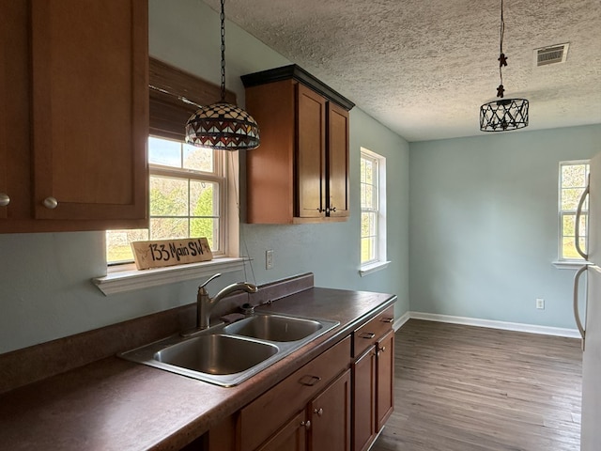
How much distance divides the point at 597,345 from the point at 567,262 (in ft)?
11.2

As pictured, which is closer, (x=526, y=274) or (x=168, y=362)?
(x=168, y=362)

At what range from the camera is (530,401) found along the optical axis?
9.83ft

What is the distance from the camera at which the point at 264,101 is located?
2.15m

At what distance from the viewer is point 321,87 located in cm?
231

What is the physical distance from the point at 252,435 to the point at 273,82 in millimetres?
1711

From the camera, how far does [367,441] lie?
7.07 feet

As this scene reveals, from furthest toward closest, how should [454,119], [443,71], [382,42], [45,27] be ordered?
[454,119] > [443,71] > [382,42] > [45,27]

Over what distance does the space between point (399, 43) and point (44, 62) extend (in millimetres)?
2051

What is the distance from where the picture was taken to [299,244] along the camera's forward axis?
108 inches

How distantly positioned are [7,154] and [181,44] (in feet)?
3.79

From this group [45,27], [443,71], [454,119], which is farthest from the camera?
[454,119]

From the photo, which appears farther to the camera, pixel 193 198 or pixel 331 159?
pixel 331 159

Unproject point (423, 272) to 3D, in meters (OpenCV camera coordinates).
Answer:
(1.75, 0.68, 5.46)

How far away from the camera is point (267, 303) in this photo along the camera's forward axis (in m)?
2.27

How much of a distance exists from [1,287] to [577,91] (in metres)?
4.16

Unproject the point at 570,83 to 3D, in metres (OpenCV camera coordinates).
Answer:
(2.19, -1.15, 3.10)

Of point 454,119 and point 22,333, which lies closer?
point 22,333

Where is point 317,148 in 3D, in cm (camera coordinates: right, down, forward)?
(11, -46, 232)

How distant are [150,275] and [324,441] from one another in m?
1.04

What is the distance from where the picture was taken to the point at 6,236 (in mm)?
1181

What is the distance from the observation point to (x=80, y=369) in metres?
1.31

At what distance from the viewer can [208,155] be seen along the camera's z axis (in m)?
2.11
